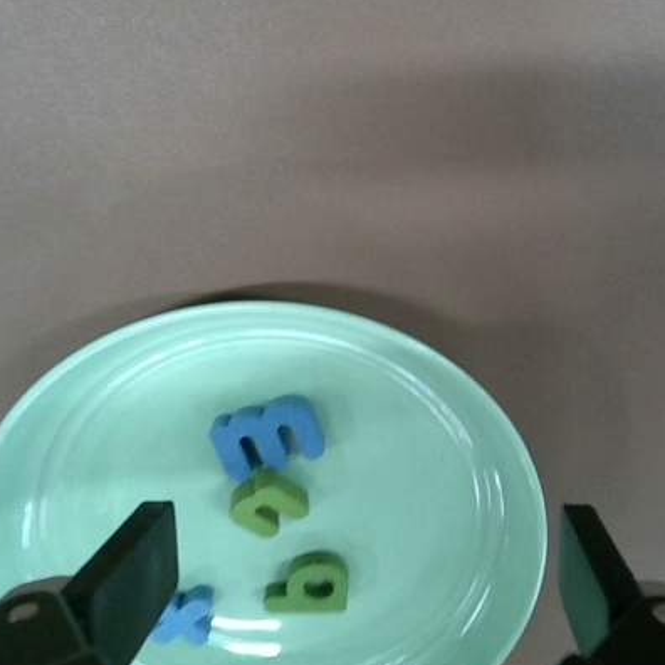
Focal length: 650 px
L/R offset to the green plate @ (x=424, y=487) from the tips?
0.016 m right or so.

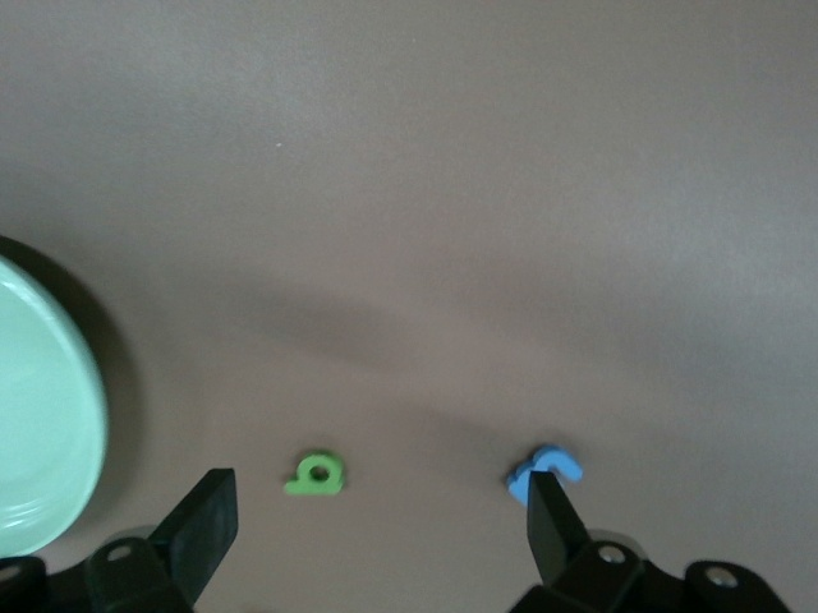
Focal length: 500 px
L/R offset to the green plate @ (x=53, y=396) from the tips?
0.195 m left or so.

